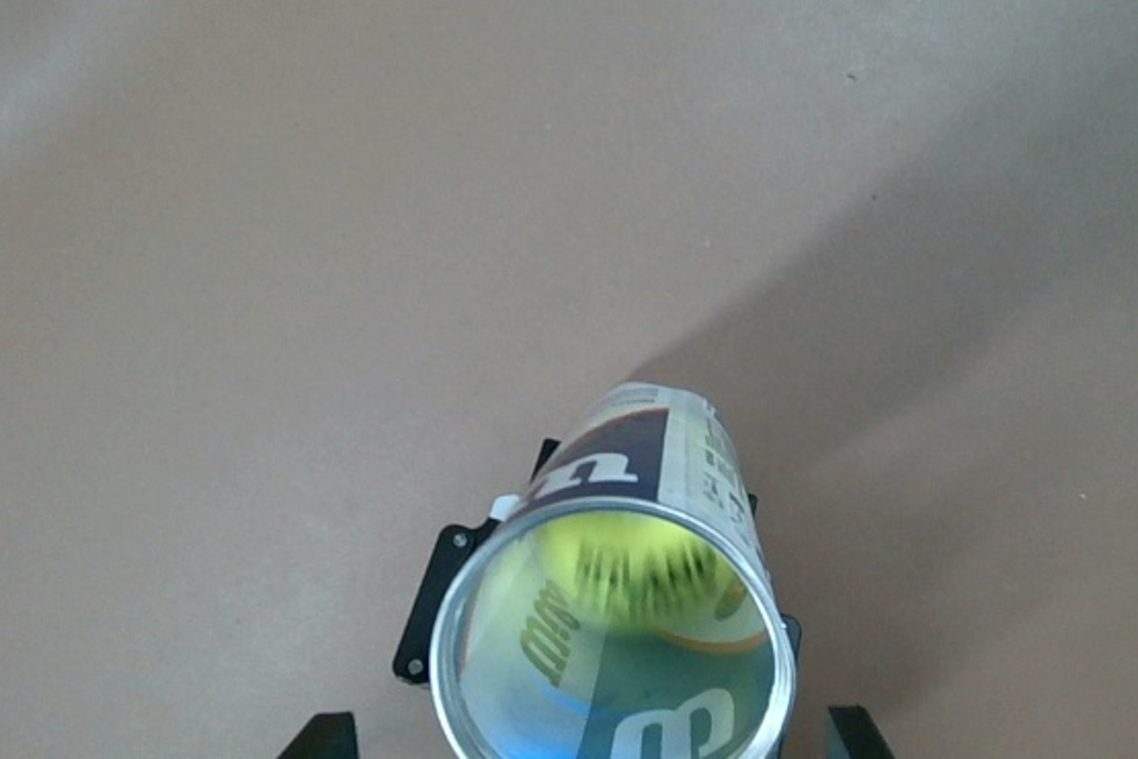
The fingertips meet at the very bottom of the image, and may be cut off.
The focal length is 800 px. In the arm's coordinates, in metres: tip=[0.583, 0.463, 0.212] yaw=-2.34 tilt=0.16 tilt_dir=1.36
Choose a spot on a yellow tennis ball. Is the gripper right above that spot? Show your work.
Yellow tennis ball: at (620, 575)
Spot straight below the gripper: (629, 616)
Gap right in the image ≈ -0.003 m
Gap up in the image ≈ 0.008 m
Image right, in the arm's axes = (cos(yaw), sin(yaw)) = (cos(-2.34), sin(-2.34)) = (-0.696, -0.718)
Image up, in the arm's axes = (-sin(yaw), cos(yaw)) = (0.718, -0.696)
Move = gap right · image right + gap up · image up = -0.003 · (-0.696, -0.718) + 0.008 · (0.718, -0.696) = (0.008, -0.003) m
New position = tip + move = (0.583, 0.463) + (0.008, -0.003) = (0.591, 0.460) m
Distance to move = √(0.008² + (-0.003)²) = 0.009 m
Lined up (within 0.02 m)? 0.009 < 0.02, so yes
